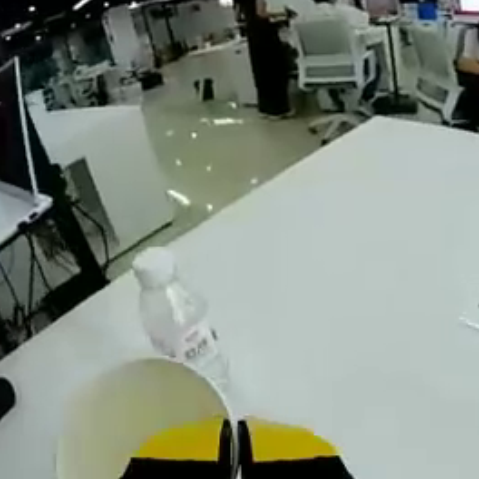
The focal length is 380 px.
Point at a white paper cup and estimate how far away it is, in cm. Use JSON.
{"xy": [151, 396], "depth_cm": 14.1}
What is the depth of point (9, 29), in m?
4.02
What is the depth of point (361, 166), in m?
0.75
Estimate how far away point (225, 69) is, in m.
4.37
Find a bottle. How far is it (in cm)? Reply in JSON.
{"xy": [176, 323], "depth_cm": 32.3}
